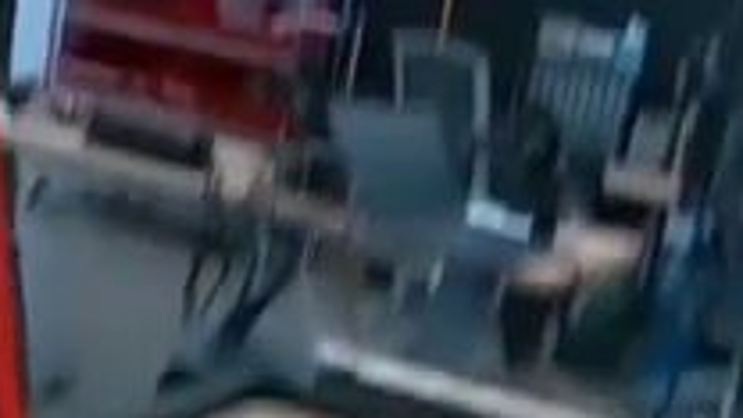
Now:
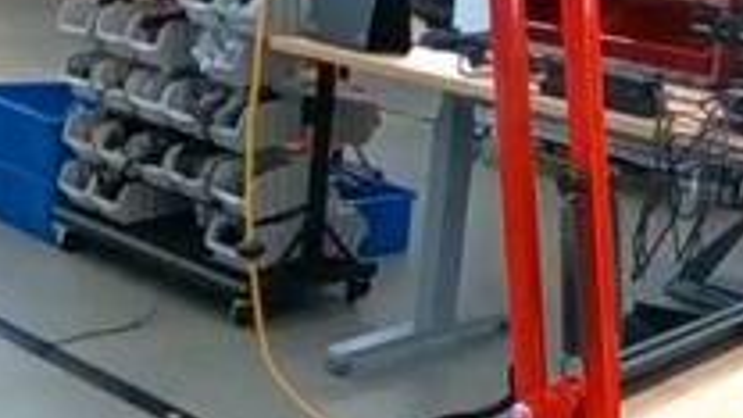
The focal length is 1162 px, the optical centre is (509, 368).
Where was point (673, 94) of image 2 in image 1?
[230, 151]
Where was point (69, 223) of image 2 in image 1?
out of view
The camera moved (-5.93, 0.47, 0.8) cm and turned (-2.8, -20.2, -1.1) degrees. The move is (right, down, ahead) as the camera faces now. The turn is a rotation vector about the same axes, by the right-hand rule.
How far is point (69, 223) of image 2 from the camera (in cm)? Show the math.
Match in image 1: out of view, so can't triangulate
Estimated depth ≈ 369.1 cm
